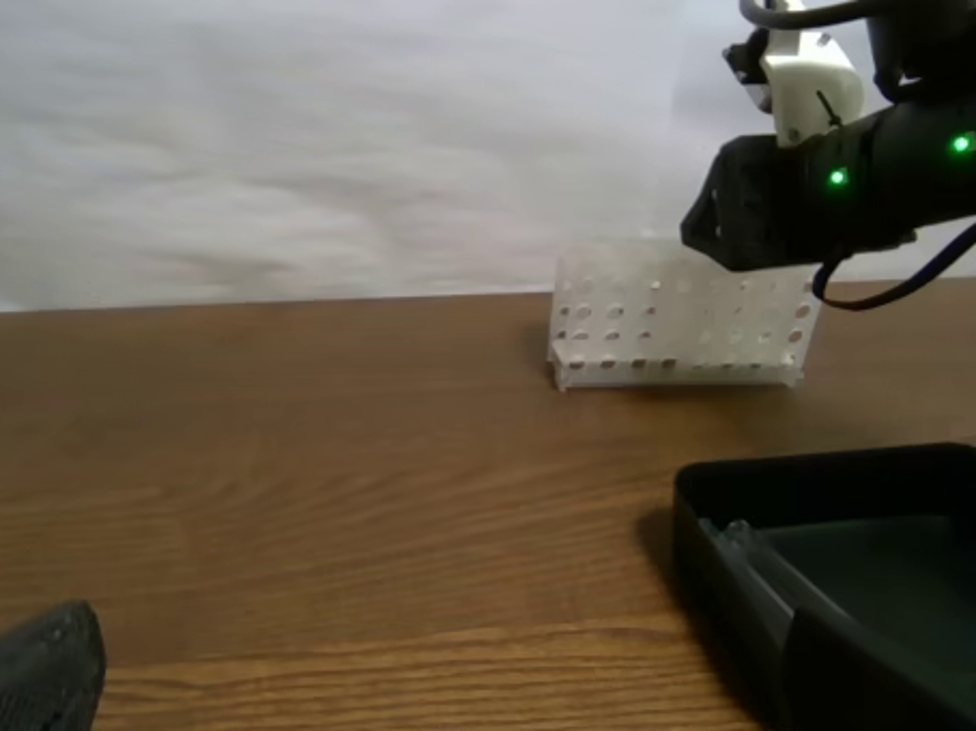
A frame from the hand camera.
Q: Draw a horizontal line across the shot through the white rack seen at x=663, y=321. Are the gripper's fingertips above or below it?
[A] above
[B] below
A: [B]
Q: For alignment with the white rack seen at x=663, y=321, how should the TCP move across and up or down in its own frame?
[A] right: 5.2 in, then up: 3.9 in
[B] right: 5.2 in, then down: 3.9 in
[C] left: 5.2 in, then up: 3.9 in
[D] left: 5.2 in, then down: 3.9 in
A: [B]
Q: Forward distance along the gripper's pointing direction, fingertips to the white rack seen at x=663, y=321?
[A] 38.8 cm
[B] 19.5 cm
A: [A]
